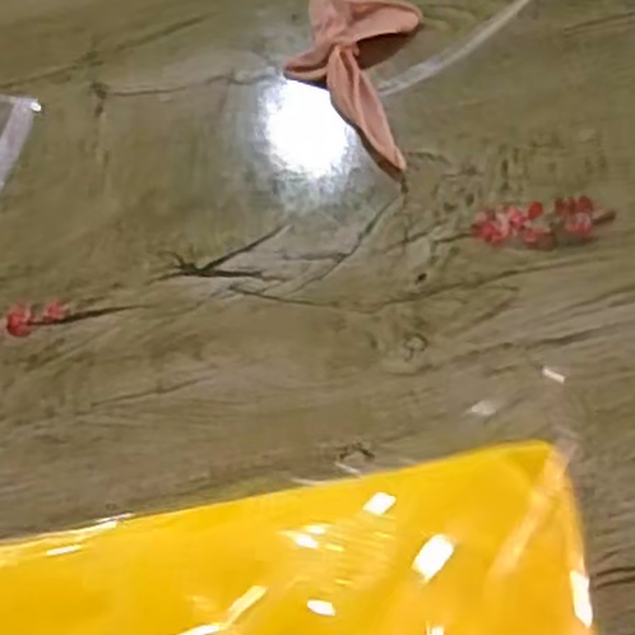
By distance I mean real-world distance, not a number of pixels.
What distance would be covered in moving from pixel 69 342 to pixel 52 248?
57 mm

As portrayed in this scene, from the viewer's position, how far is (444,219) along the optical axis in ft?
1.630

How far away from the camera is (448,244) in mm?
491

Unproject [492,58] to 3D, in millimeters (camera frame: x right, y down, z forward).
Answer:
(105, -155, 536)

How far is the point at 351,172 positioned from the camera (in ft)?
1.664

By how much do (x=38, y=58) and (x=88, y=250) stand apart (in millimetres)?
143

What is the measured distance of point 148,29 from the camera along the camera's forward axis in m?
0.564

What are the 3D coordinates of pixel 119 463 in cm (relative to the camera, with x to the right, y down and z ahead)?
(-9.8, 7.3, 45.2)

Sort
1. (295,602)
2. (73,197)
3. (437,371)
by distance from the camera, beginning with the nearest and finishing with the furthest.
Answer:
(295,602) < (437,371) < (73,197)

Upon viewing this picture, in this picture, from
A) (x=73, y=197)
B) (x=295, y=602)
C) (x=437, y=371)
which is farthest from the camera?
(x=73, y=197)

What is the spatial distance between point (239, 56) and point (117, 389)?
21.6cm

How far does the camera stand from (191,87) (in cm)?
53.9

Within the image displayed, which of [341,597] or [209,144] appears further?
[209,144]

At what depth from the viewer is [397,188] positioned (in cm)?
50.4

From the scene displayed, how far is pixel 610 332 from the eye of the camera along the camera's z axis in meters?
0.462

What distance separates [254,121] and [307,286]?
4.31 inches

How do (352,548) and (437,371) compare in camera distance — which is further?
(437,371)

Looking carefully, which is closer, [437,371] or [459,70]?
[437,371]

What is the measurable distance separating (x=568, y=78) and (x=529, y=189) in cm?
8.1

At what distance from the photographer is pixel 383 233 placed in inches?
19.45

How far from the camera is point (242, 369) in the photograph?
0.467m

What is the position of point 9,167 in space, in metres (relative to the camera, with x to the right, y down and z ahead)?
(-0.178, -0.087, 0.524)

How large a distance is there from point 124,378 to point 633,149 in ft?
1.016
